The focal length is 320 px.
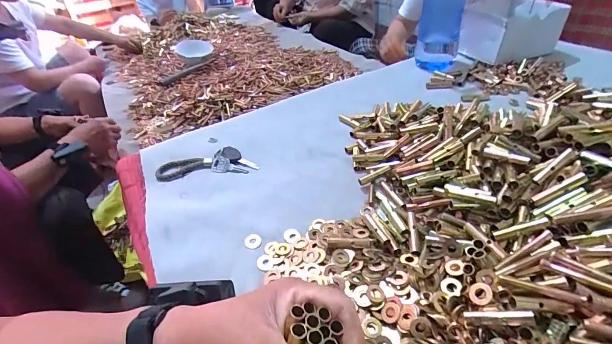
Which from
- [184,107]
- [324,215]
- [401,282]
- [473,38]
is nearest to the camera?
[401,282]

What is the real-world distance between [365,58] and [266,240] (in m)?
1.180

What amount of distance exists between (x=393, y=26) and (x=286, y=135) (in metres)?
0.828

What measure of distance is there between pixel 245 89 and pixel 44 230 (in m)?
0.617

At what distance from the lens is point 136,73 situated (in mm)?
1413

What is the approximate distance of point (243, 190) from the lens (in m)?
0.420

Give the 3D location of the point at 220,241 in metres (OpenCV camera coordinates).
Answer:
(-0.094, 0.076, 0.357)

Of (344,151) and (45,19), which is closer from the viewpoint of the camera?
(344,151)

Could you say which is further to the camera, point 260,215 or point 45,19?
point 45,19

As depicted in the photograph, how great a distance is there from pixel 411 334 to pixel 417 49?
0.608 metres

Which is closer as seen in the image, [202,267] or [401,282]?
[401,282]

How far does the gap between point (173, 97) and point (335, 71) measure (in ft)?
1.895

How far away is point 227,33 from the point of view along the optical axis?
1.577m

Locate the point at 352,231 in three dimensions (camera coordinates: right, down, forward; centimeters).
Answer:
(5.0, 6.4, 34.8)

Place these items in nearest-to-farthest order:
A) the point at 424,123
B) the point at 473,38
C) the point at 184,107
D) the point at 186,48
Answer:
the point at 424,123
the point at 473,38
the point at 184,107
the point at 186,48

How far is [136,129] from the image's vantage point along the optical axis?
1.009 m

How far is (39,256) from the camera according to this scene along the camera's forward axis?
709 mm

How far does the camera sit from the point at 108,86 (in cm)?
129.3

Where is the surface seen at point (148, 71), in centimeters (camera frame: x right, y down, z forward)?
(-66.5, -42.5, 136.8)

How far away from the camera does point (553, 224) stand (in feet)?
0.889

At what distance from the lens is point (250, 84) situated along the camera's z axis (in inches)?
40.10

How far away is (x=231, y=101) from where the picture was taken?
0.958m

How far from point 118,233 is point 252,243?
94.6 centimetres
